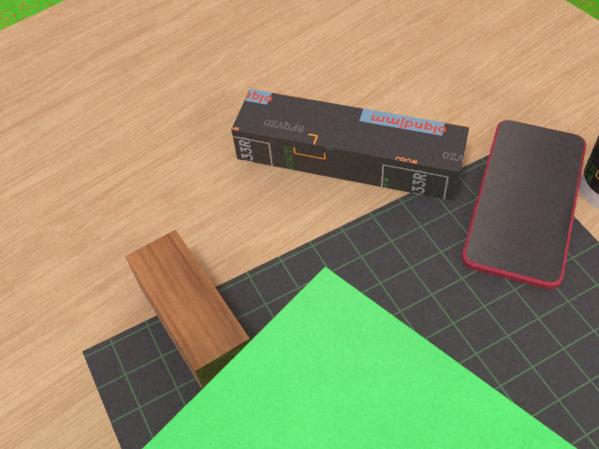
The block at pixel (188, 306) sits 0.47 meters from the camera.
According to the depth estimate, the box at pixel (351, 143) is 0.55 meters from the camera.
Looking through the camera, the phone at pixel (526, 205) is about 0.54 meters away.
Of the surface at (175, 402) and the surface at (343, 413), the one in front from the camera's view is the surface at (343, 413).
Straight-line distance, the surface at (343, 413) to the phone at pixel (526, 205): 0.25 meters.
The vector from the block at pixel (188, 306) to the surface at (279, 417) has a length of 0.12 meters.
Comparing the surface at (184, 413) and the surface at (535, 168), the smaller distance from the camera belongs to the surface at (184, 413).
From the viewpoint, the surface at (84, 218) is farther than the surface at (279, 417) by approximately 0.19 meters.
